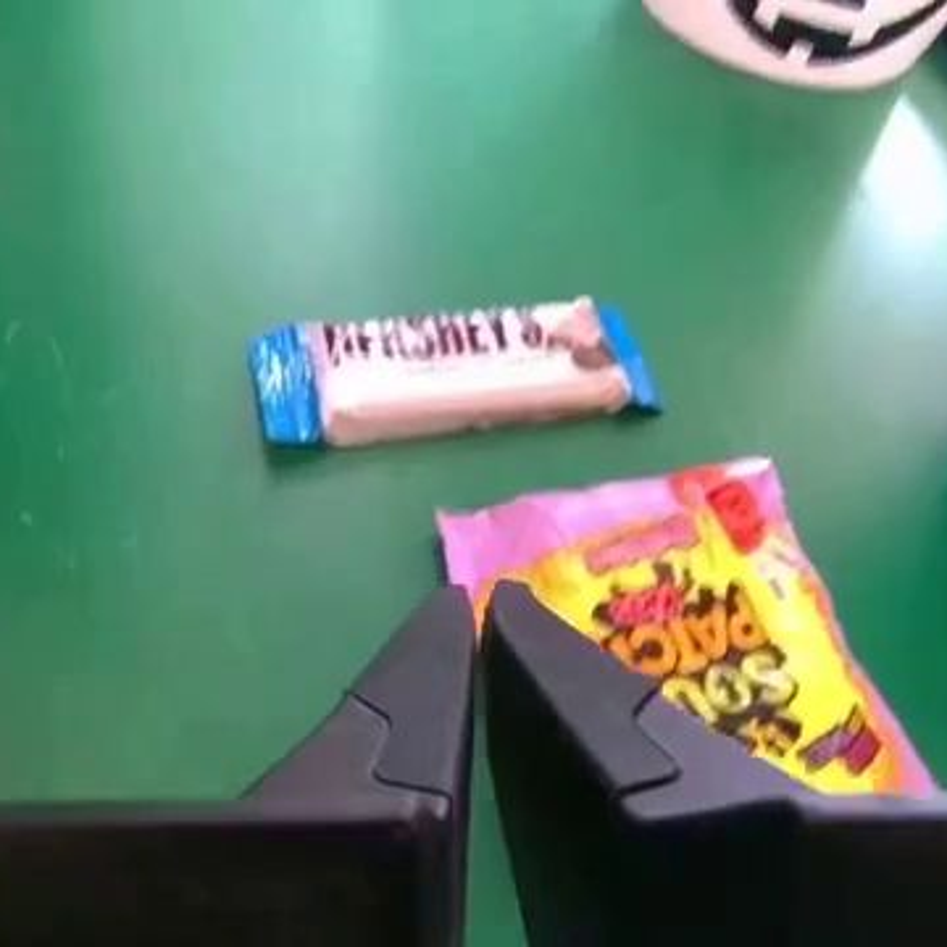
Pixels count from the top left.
Q1. Suppose the white-and-blue bar and the yellow-and-pink packet at (719, 645) swapped spots. In the image, which side of the yellow-and-pink packet at (719, 645) would the white-and-blue bar then be on: left or right?
Options: left | right
A1. right

Q2. If detections are sorted by top-left-origin y in ascending order, which comes first, the white-and-blue bar or the yellow-and-pink packet at (719, 645)?
Options: the yellow-and-pink packet | the white-and-blue bar
A2. the white-and-blue bar

Q3. Would the yellow-and-pink packet at (719, 645) be cut away before the middle if you cropped the photo bit by bit from its left side?
Options: no | yes
A3. no

